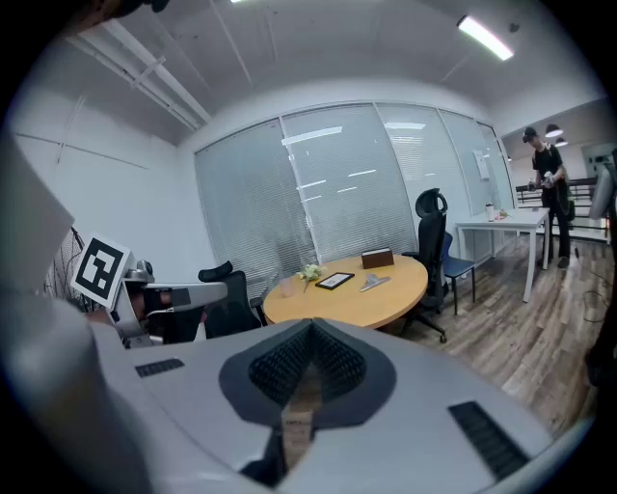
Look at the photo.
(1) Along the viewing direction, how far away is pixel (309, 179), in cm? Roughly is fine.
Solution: 135 centimetres
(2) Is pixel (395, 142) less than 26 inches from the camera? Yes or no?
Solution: No
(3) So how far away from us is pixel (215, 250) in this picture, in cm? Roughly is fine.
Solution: 143 centimetres
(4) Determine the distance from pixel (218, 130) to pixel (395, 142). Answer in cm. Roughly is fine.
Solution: 204 centimetres
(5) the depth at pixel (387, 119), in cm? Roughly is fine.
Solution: 124 centimetres
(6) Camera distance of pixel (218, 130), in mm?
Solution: 1270 millimetres
